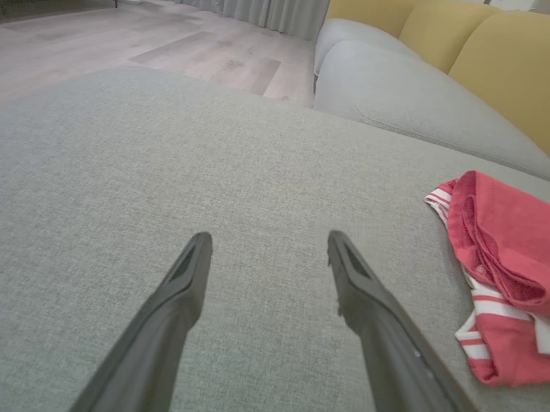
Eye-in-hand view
What's the depth of point (117,197) in this frame?
A. 0.5 meters
B. 0.2 meters
C. 0.7 meters
D. 0.3 meters
B. 0.2 meters
What's the depth of point (113,22) in this frame?
A. 2.0 meters
B. 0.4 meters
C. 0.9 meters
A. 2.0 meters
What's the depth of point (504,330) in this frame?
A. 0.4 meters
B. 0.2 meters
B. 0.2 meters
